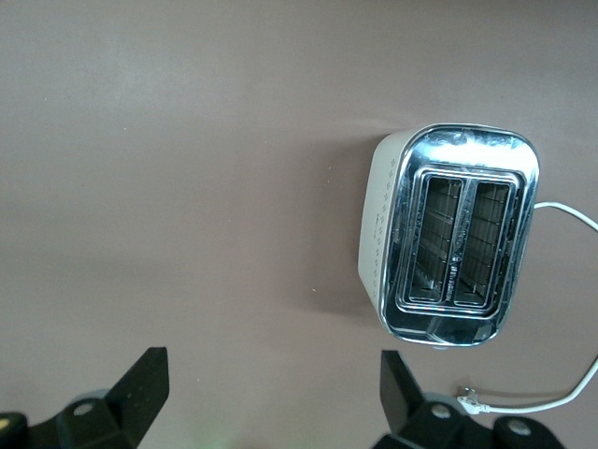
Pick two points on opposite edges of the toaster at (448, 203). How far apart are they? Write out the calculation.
Real size: about 24.4 cm
Edges: (423, 342), (463, 125)
Size in the image = sqrt((463 - 423)^2 + (342 - 125)^2) = 221 px
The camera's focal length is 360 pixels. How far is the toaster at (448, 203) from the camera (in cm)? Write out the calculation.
Distance from the camera = focal length * real size / size in the image = 360 * 24.4 / 221 = 39.7 cm
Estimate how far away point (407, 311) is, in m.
0.405
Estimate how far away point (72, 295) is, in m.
0.591
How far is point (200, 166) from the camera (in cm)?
55.2
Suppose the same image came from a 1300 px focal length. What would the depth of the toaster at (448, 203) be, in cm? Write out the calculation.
Distance from the camera = focal length * real size / size in the image = 1300 * 24.4 / 221 = 143.5 cm
